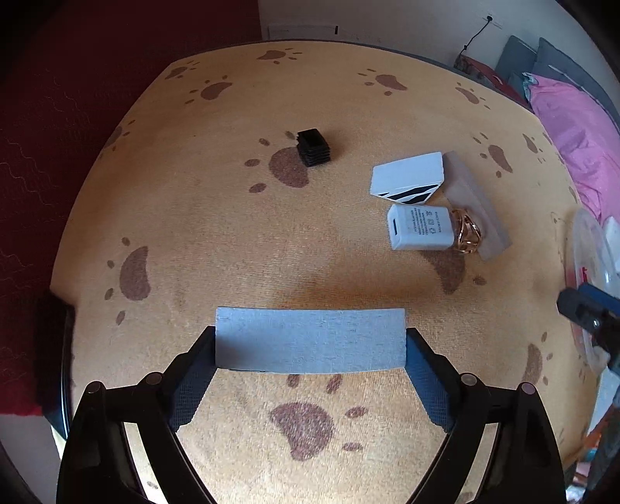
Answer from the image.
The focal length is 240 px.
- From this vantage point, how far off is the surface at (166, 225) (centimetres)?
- 16.7 cm
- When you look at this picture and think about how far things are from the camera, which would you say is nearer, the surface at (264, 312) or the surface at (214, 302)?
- The surface at (264, 312)
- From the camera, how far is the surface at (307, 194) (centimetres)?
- 17.4 cm
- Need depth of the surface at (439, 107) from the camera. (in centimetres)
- 21.8 cm
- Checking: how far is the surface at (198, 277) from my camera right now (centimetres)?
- 15.5 cm
